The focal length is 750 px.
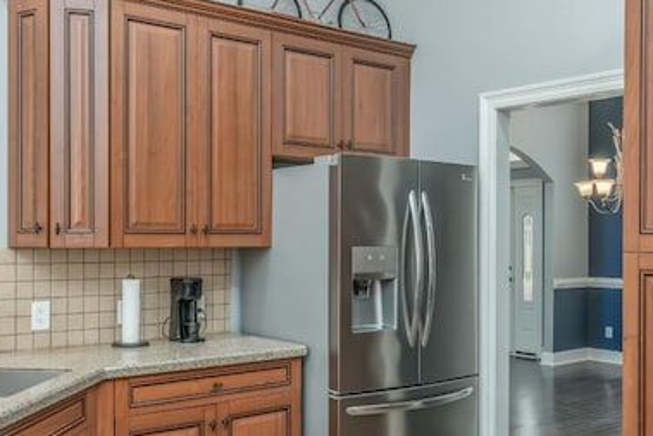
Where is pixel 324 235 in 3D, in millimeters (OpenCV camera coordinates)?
(-8, 76, 3235)

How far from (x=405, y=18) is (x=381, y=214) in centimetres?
149

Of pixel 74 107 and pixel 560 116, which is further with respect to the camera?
pixel 560 116

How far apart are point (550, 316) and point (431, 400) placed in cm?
531

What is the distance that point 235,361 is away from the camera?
10.2ft

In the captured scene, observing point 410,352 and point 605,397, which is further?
point 605,397

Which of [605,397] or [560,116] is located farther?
[560,116]

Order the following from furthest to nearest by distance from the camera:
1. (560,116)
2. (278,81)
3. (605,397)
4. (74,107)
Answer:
(560,116), (605,397), (278,81), (74,107)

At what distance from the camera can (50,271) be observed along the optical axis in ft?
10.8

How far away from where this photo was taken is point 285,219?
3.47 m

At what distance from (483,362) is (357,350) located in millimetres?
867

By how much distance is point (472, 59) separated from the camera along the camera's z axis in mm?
3908

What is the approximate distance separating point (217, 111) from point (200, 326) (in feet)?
3.27

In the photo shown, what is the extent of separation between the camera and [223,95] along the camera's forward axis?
340 centimetres

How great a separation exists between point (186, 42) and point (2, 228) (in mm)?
1134

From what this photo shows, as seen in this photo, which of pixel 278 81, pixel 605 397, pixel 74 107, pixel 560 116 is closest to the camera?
pixel 74 107

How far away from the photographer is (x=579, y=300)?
8.68 metres

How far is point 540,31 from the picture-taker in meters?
3.61

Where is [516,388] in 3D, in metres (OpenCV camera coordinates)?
(1.77, 1.60, 6.97)

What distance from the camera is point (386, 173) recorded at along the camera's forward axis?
11.0 feet

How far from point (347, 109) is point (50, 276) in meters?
1.66

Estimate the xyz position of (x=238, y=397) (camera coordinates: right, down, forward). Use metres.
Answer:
(-0.37, 0.76, 3.12)

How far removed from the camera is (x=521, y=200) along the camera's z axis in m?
8.80
